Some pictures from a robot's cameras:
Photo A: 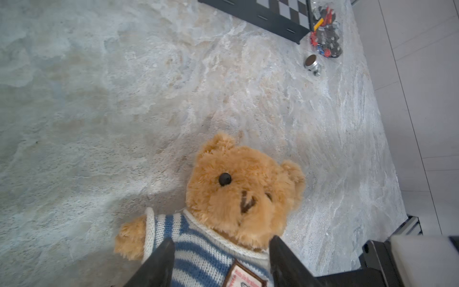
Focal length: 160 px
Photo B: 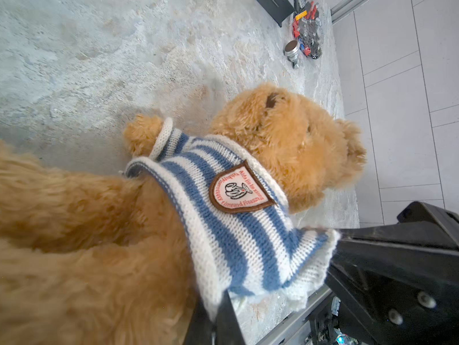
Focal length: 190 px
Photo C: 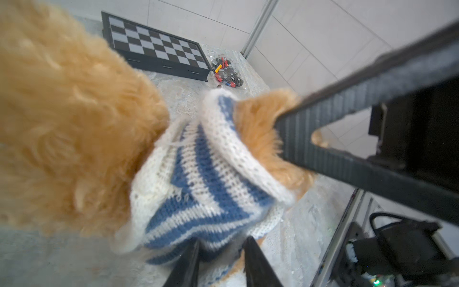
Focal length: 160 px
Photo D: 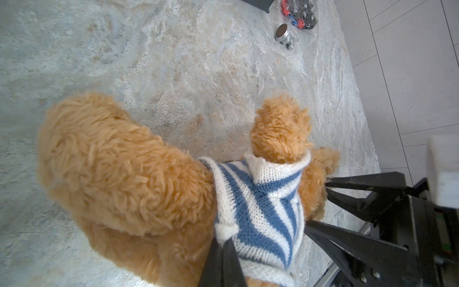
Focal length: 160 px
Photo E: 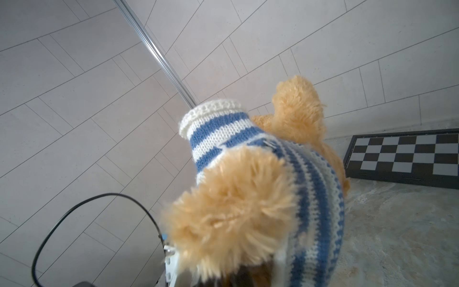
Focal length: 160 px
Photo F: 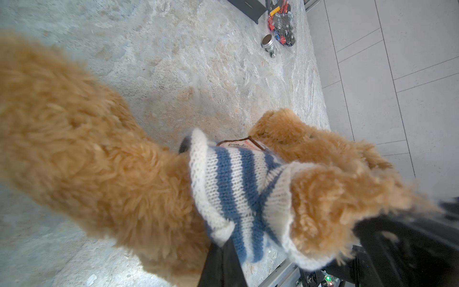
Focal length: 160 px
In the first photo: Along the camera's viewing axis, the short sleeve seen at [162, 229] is 6.2 inches out.
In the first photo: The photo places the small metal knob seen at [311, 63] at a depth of 14.1 inches.
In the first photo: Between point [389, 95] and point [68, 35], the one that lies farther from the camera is point [389, 95].
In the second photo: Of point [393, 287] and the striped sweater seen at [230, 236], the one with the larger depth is point [393, 287].
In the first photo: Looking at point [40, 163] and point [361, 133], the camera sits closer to point [40, 163].
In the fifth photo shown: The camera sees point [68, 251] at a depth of 20.1 inches.
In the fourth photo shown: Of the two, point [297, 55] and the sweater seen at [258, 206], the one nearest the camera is the sweater seen at [258, 206].
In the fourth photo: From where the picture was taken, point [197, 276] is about 3.4 inches away.
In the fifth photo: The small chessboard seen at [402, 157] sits 14.4 inches from the camera.
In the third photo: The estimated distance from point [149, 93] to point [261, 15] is 32.5 inches.
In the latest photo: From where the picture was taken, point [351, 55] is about 22.2 inches away.
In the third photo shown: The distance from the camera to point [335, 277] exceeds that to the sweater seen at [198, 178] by 9.8 inches.
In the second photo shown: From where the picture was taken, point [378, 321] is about 4.8 inches away.
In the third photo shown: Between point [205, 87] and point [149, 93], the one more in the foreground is point [149, 93].
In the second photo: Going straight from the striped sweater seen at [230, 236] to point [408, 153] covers 28.1 inches.
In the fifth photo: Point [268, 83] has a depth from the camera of 23.2 inches.
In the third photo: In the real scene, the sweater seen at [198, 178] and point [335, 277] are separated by 16.0 inches, point to point.
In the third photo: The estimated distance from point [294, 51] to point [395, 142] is 28.6 inches.
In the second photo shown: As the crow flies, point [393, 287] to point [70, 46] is 11.4 inches.
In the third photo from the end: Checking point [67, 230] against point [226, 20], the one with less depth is point [67, 230].
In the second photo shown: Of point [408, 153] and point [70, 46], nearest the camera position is point [70, 46].
